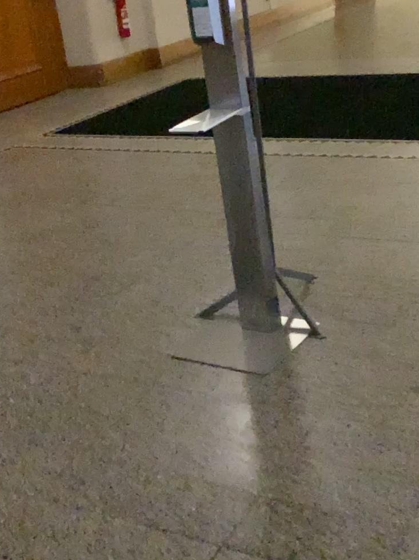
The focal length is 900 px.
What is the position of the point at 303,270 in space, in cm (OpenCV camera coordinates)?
(39, -4, 372)

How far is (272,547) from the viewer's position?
221 centimetres

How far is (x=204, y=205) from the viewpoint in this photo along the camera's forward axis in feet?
15.4

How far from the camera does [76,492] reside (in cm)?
253

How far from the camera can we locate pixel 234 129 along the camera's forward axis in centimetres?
302

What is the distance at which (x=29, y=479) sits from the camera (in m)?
2.62

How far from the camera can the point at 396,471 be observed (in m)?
2.42

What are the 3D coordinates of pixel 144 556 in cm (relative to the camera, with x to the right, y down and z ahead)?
(-15, 66, 225)

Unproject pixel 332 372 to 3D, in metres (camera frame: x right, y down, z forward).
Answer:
(0.40, 0.30, 2.94)

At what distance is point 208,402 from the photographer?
9.44 feet

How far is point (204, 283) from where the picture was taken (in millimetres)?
3756

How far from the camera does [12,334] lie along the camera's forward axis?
3548mm
